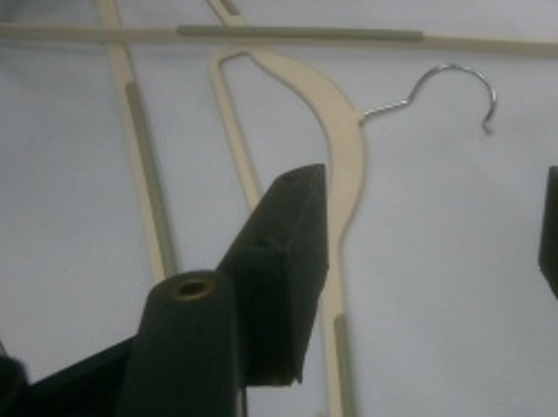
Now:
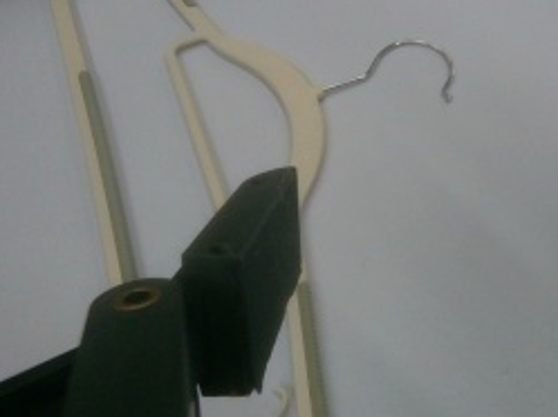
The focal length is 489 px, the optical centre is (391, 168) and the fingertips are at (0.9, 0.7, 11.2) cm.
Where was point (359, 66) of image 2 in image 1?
[402, 91]
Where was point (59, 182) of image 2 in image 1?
[105, 191]
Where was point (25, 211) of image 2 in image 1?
[74, 218]
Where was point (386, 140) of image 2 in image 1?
[425, 171]
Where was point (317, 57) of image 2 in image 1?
[359, 78]
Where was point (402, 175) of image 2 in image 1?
[439, 210]
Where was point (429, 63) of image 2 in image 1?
[471, 90]
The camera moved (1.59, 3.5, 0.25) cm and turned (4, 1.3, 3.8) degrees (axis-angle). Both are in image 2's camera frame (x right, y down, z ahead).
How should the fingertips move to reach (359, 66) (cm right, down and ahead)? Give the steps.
In image 1: (402, 91)
Lens distortion: small
Corrected for the turn = (402, 91) rotated by (-4, -1.3, -3.8) degrees = (387, 125)
Parallax in y = 125 − 66 = 59 px
Pixels from centre = 125 − 168 = -43 px
Depth = (focal length × move down − pixels from centre × move ahead) / parallax = (489 × 3.5 − (-43) × 0.25) / 59 = (1711.5 − (-10.75)) / 59 = 1722.25 / 59 = 29.2 cm
Right of the camera = (x − centre x) × depth / focal length = (359 − 391) × 29.2 / 489 = -1.9 cm
Down from the camera = (y − centre y) × depth / focal length = (66 − 168) × 29.2 / 489 = -6.1 cm
From the fingertips = (right, down, depth) − fingertips = (-1.9, -6.1, 29.2) − (0.9, 0.7, 11.2) = (-2.8, -6.8, 18.0) cm
Between the fingers? no
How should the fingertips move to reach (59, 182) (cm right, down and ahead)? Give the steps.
In image 1: (105, 191)
Lens distortion: small
Corrected for the turn = (105, 191) rotated by (-4, -1.3, -3.8) degrees = (91, 246)
Parallax in y = 246 − 182 = 64 px
Pixels from centre = 246 − 168 = 78 px
Depth = (focal length × move down − pixels from centre × move ahead) / parallax = (489 × 3.5 − 78 × 0.25) / 64 = (1711.5 − 19.5) / 64 = 1692 / 64 = 26.4 cm
Right of the camera ≈ -18.1 cm
Down from the camera ≈ 0.8 cm
From the fingertips = (right, down, depth) − fingertips = (-18.1, 0.8, 26.4) − (0.9, 0.7, 11.2) = (-19.0, 0.1, 15.2) cm
Between the fingers? no
